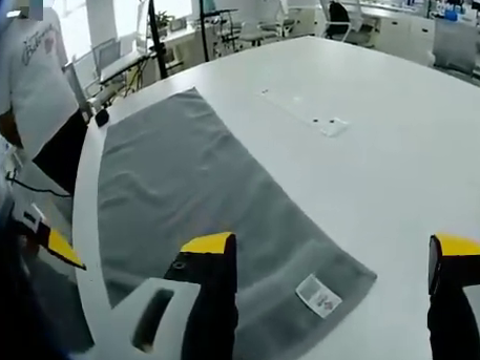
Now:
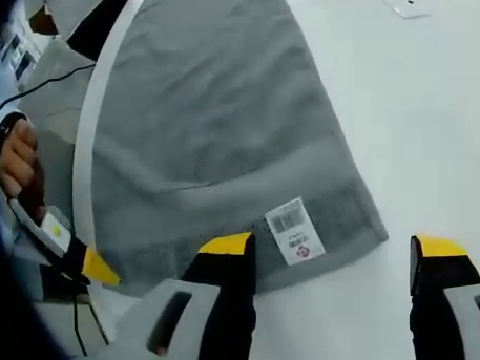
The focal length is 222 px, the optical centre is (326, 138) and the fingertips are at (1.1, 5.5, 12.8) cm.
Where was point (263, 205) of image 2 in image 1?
[289, 287]
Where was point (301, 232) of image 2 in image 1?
[322, 294]
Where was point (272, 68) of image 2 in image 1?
[257, 200]
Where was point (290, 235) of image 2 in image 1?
[316, 299]
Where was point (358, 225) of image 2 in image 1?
[355, 276]
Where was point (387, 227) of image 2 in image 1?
[372, 271]
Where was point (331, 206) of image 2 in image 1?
[332, 271]
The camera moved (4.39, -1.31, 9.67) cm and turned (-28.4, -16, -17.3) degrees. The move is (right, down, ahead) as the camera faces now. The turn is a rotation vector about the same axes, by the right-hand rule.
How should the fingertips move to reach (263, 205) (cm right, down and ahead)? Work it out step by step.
Same point in image 1: (289, 287)
Lens distortion: too large to triangulate
Estimated depth ≈ 16.3 cm
Right of the camera ≈ -4.9 cm
Down from the camera ≈ 5.2 cm
Offset = (right, down, depth) - fingertips = (-4.9, 5.2, 16.3) - (1.1, 5.5, 12.8) = (-6.0, -0.3, 3.5) cm
Between the fingers? no
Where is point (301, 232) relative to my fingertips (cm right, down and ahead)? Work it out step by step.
Same point in image 1: (322, 294)
Lens distortion: too large to triangulate
Estimated depth ≈ 15.4 cm
Right of the camera ≈ -1.8 cm
Down from the camera ≈ 7.0 cm
Offset = (right, down, depth) - fingertips = (-1.8, 7.0, 15.4) - (1.1, 5.5, 12.8) = (-2.9, 1.5, 2.6) cm
Between the fingers? no
